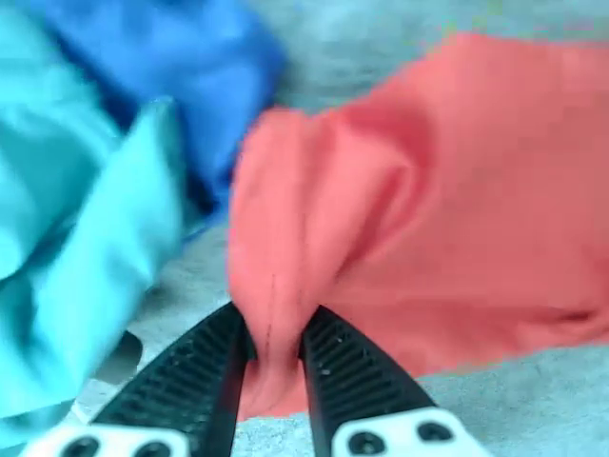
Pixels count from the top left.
How far from the camera would you say pixel (257, 221) is? Answer: 4.8 inches.
If I'm looking through this camera, how far away is pixel (222, 226)? Answer: 6.6 inches.
If I'm looking through this camera, how far away is pixel (213, 40)? Answer: 4.4 inches.
Pick the farther one: pixel (213, 383) or pixel (237, 129). Answer: Pixel (237, 129).
From this vantage point, how far off is pixel (352, 391)? Answer: 3.4 inches.
Quick one: depth of pixel (331, 335)? Answer: 4.2 inches.
how far between pixel (352, 391) and pixel (222, 226) Answer: 3.8 inches.
